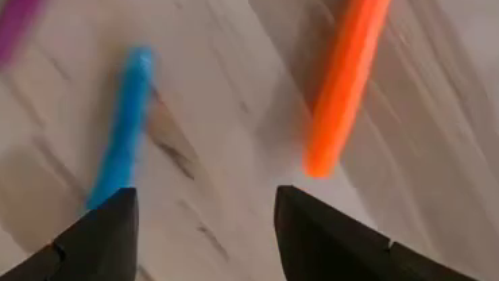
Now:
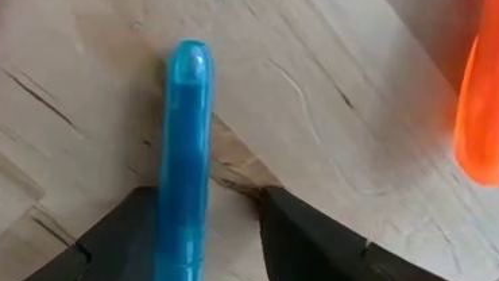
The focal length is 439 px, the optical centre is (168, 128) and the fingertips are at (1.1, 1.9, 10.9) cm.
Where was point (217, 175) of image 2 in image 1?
[155, 138]
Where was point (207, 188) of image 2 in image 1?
[139, 139]
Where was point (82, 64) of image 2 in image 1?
[85, 48]
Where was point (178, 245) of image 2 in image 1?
[116, 168]
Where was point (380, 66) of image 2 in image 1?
[268, 90]
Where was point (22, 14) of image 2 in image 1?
[58, 13]
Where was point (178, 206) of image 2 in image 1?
[119, 146]
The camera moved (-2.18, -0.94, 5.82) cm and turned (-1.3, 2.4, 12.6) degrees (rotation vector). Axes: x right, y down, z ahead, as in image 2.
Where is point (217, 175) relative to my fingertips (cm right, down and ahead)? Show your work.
Same point in image 1: (155, 138)
Lens distortion: small
With the camera's turn undone = (155, 138) rotated by (1.3, -2.4, -12.6) degrees = (138, 133)
Shift in x = 138 − 217 = -79 px
Pixels from centre = 138 − 168 = -30 px
Depth = (focal length × move right − pixels from centre × move ahead) ÷ shift = (439 × (-2.18) − (-30) × 5.82) ÷ (-79) = (-957.02 − (-174.6)) ÷ (-79) = -782.42 ÷ (-79) = 9.9 cm
Right of the camera = (x − centre x) × depth ÷ focal length = (217 − 168) × 9.9 ÷ 439 = 1.1 cm
Down from the camera = (y − centre y) × depth ÷ focal length = (175 − 128) × 9.9 ÷ 439 = 1.1 cm
Offset = (right, down, depth) − fingertips = (1.1, 1.1, 9.9) − (1.1, 1.9, 10.9) = (0.0, -0.8, -1.0) cm
If I closed now, would that point be between the fingertips? maybe
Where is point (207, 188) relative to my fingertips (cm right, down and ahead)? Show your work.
Same point in image 1: (139, 139)
Lens distortion: small
With the camera's turn undone = (139, 139) rotated by (1.3, -2.4, -12.6) degrees = (123, 137)
Shift in x = 123 − 207 = -84 px
Pixels from centre = 123 − 168 = -45 px
Depth = (focal length × move right − pixels from centre × move ahead) ÷ shift = (439 × (-2.18) − (-45) × 5.82) ÷ (-84) = (-957.02 − (-261.9)) ÷ (-84) = -695.12 ÷ (-84) = 8.3 cm
Right of the camera = (x − centre x) × depth ÷ focal length = (207 − 168) × 8.3 ÷ 439 = 0.7 cm
Down from the camera = (y − centre y) × depth ÷ focal length = (188 − 128) × 8.3 ÷ 439 = 1.1 cm
Offset = (right, down, depth) − fingertips = (0.7, 1.1, 8.3) − (1.1, 1.9, 10.9) = (-0.4, -0.8, -2.6) cm
If I closed now, would that point be between the fingertips? maybe
